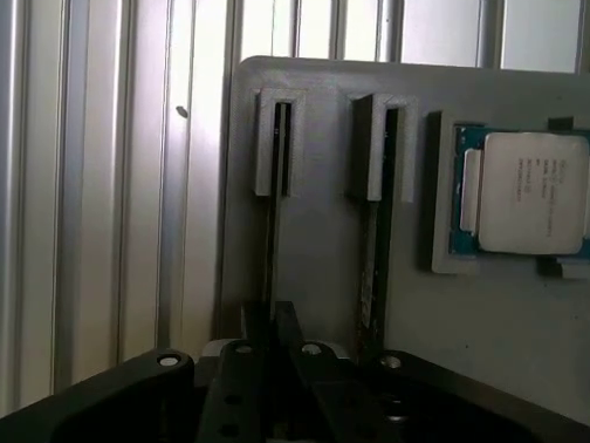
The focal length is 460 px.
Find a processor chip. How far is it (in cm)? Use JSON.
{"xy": [528, 191], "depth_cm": 15.7}
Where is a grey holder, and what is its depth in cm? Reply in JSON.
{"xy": [326, 275], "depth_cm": 17.2}
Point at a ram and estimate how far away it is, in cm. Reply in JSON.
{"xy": [272, 205], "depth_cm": 16.0}
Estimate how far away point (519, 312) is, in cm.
17.3
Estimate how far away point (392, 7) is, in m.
0.176
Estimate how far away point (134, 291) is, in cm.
17.7
